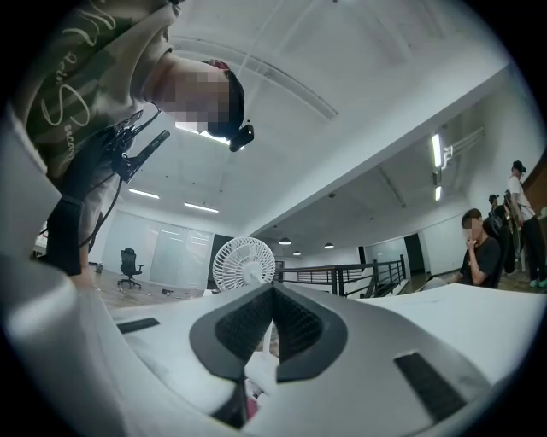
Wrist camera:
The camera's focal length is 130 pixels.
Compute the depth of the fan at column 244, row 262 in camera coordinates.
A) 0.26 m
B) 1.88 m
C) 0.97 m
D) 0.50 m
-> A) 0.26 m
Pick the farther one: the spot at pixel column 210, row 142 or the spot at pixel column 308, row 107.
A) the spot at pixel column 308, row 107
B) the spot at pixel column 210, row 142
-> B) the spot at pixel column 210, row 142
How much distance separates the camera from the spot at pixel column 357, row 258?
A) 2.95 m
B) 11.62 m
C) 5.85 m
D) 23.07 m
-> C) 5.85 m
